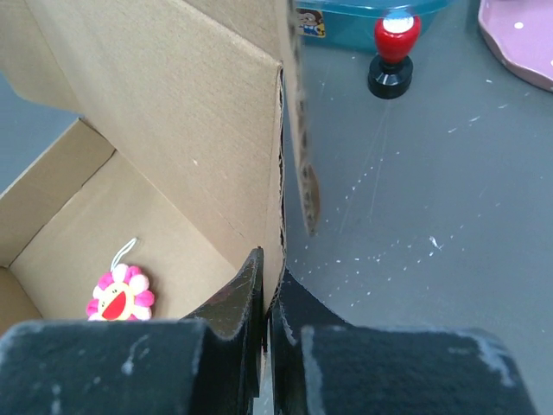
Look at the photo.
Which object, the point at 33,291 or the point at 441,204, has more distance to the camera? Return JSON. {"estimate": "point at 33,291"}
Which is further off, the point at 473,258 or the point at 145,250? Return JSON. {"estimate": "point at 145,250"}
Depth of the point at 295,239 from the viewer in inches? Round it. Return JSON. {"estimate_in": 12}
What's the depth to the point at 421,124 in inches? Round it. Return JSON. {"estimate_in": 12}
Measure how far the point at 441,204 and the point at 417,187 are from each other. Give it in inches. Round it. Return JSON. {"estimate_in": 1}
